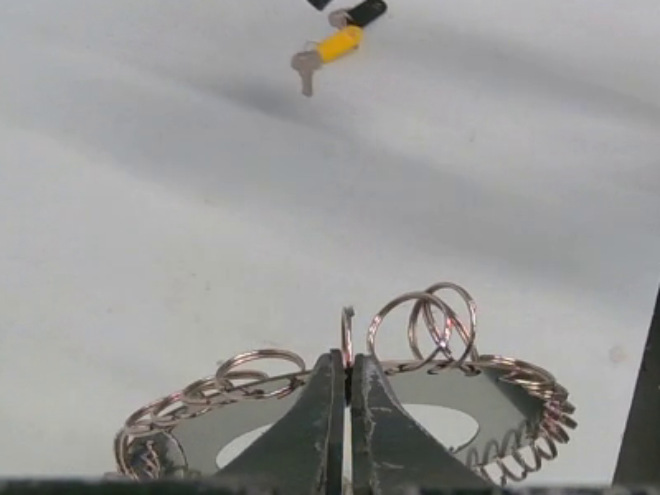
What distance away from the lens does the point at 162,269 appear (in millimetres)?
457

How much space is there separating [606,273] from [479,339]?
0.359 ft

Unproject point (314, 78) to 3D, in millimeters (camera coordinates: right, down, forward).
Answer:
(-13, -145, 567)

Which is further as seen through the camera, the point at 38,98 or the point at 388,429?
the point at 38,98

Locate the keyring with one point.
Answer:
(490, 423)

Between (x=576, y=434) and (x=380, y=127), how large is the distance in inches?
11.09

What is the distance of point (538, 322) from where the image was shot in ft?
1.392

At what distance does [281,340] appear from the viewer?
1.382 ft

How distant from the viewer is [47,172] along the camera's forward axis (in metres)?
0.512

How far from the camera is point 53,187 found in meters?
0.503

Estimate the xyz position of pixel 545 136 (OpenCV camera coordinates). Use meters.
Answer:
(0.175, -0.090, 0.522)

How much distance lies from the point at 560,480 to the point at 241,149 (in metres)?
0.336

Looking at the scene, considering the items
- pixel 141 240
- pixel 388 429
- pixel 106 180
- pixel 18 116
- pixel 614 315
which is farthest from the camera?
pixel 18 116

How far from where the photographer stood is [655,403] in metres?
0.394

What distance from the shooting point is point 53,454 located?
14.99 inches

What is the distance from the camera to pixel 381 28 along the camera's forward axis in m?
0.604

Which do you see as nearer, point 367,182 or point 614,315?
point 614,315

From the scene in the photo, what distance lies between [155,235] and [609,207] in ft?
1.109
